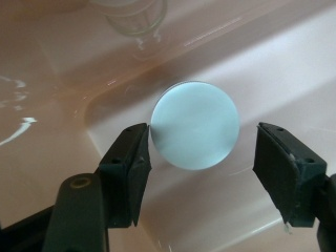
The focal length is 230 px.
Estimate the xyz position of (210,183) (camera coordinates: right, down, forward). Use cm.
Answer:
(3.1, 4.2, 16.6)

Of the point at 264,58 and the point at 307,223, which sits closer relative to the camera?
the point at 307,223

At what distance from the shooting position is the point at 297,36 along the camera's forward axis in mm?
148

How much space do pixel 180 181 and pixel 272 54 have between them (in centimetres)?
10.8

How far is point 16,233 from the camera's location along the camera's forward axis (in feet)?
0.201

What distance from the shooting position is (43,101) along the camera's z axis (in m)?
0.152

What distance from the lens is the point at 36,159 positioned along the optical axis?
159mm

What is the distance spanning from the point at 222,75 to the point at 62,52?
0.340ft

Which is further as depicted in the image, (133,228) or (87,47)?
(133,228)

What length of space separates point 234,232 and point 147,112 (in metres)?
0.114

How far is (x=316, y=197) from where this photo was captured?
69mm

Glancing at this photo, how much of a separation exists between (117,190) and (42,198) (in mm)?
119

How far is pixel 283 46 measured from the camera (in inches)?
5.87

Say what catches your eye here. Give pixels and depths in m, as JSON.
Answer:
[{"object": "pale blue round disc", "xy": [194, 125], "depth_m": 0.090}]

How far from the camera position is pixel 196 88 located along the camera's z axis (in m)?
0.089

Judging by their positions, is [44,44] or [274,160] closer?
[274,160]

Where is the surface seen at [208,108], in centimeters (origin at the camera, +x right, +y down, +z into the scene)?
(1.6, -0.7, 8.9)

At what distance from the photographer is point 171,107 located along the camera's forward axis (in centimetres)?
9.1
